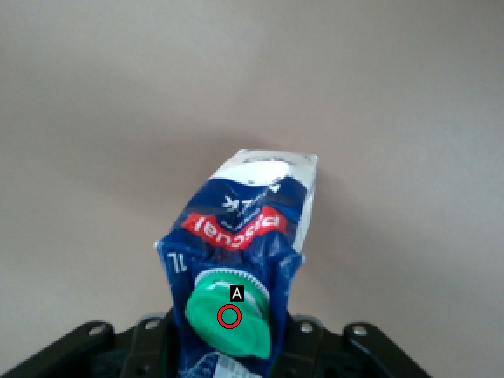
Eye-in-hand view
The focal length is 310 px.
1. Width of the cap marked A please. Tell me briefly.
Roughly 3.1 cm.
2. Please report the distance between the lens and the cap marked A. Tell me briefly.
I'd say 10.8 cm.
